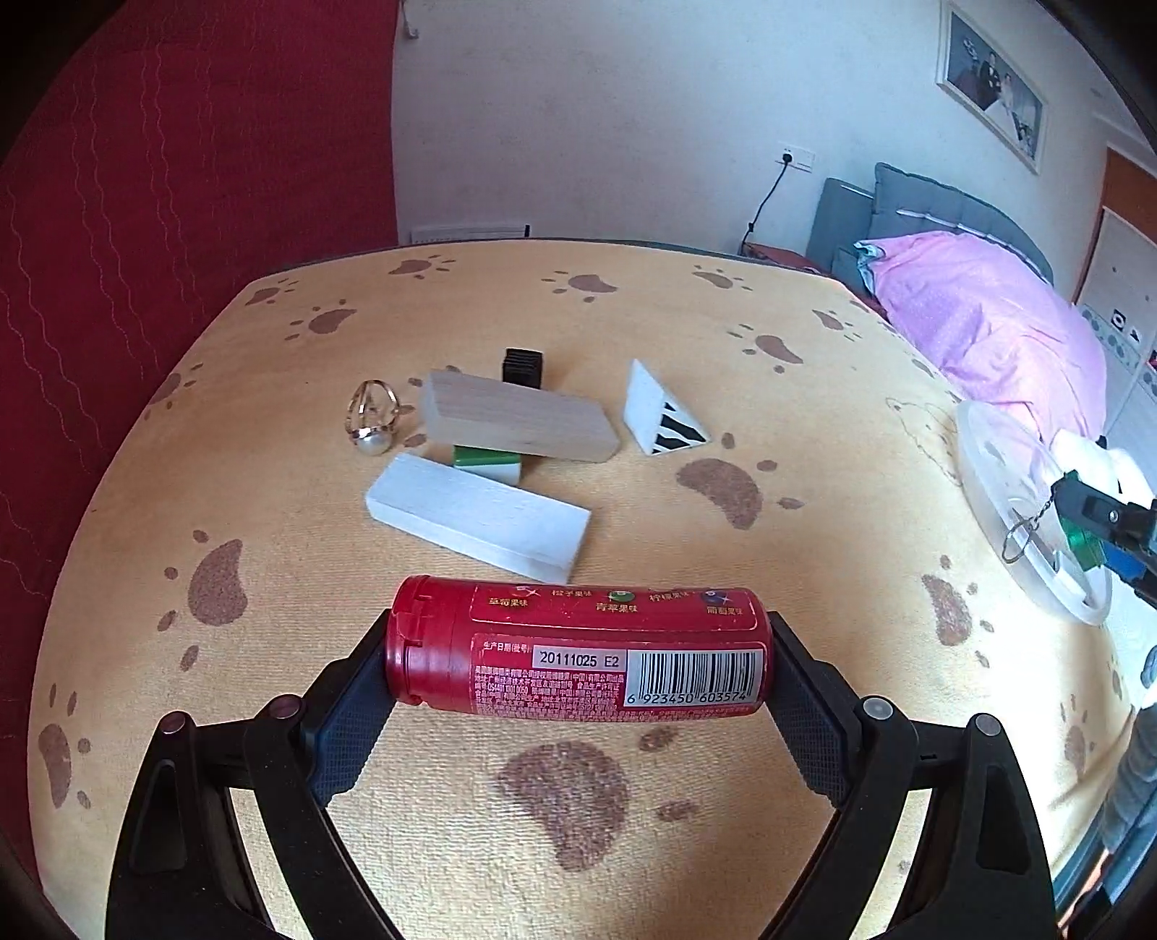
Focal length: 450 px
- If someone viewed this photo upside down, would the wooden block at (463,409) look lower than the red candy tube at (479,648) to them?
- yes
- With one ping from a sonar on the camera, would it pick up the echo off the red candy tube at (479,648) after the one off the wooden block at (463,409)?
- no
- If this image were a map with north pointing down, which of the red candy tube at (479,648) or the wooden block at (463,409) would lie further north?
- the red candy tube
